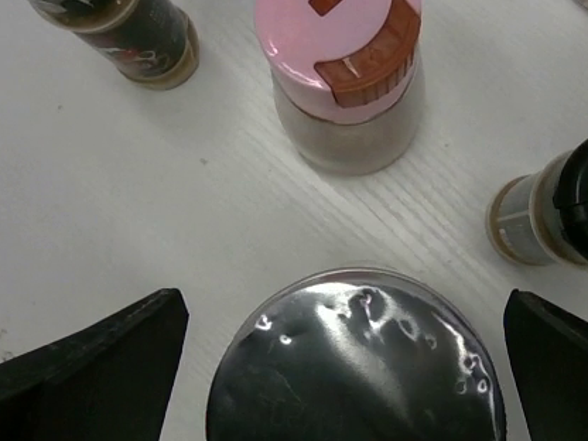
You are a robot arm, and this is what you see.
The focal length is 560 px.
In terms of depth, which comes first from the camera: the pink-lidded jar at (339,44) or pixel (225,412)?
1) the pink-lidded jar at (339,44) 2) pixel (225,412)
2
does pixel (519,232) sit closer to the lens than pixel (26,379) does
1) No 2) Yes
1
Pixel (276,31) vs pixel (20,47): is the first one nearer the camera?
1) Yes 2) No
1
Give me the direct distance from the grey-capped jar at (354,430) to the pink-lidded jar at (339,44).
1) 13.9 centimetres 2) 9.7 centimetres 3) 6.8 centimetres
2
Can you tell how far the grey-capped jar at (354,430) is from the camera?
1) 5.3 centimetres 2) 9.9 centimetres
2
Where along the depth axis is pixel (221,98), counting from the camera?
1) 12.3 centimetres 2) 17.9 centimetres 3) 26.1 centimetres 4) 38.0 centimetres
3
